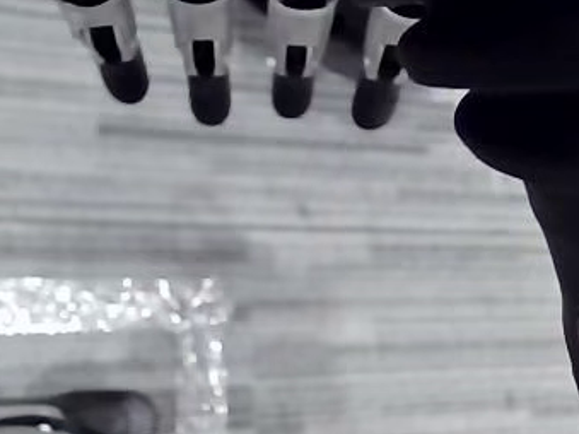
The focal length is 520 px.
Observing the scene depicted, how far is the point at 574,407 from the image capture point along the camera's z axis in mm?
689

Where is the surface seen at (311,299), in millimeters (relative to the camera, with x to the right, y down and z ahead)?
(27, 98, 611)

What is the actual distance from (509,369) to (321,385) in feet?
0.832

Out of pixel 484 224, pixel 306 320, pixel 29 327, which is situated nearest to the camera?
pixel 29 327

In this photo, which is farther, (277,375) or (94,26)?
(277,375)

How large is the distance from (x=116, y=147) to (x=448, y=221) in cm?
42.7

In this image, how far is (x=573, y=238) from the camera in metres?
0.069

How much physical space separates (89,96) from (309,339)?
38.1 centimetres

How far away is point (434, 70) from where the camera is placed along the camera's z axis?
66mm

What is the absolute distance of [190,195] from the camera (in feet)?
1.962

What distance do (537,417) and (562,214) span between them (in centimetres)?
71.0

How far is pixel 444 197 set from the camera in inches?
27.43

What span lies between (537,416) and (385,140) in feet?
1.310

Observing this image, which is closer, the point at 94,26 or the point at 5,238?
the point at 94,26

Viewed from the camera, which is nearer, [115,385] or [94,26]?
[94,26]

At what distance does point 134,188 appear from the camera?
0.581 m

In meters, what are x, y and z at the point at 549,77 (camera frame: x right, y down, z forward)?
(0.025, -0.013, 0.053)

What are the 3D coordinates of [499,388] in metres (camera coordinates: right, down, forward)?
(0.264, 0.216, 0.661)

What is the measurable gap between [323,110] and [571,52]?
2.074 feet

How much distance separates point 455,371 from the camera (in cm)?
64.7

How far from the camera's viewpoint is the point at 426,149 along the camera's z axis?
0.703 m

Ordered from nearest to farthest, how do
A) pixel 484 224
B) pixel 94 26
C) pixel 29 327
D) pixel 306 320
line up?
pixel 94 26
pixel 29 327
pixel 306 320
pixel 484 224

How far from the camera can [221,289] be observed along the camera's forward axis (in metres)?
0.583
